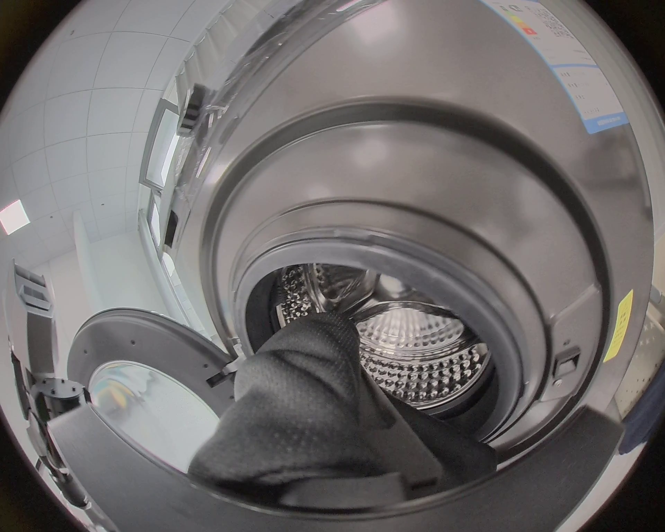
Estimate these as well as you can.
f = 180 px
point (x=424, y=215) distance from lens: 8.4 cm
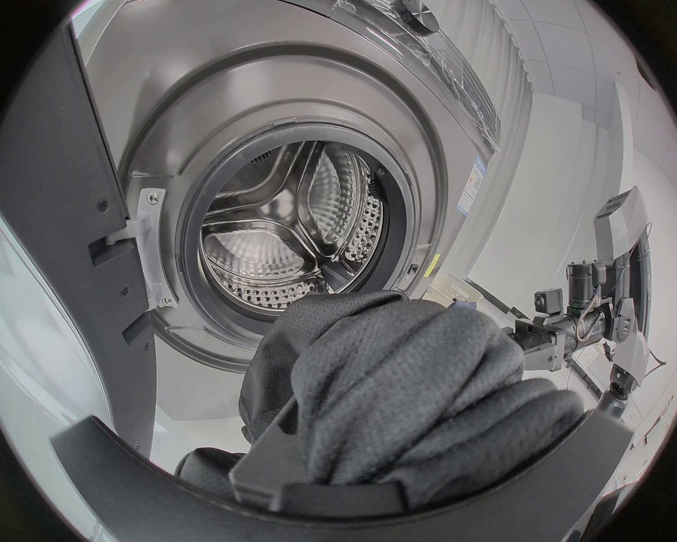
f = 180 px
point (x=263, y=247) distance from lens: 48.5 cm
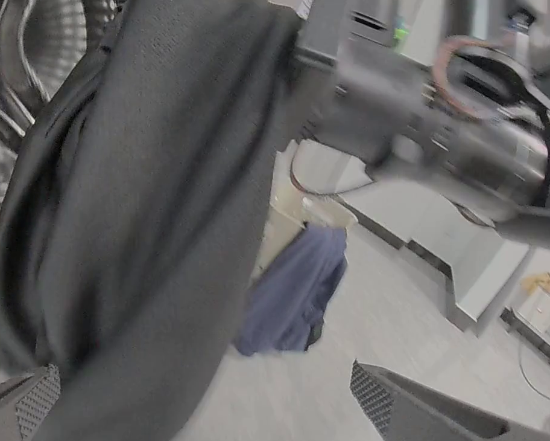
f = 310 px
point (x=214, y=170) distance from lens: 11.1 cm
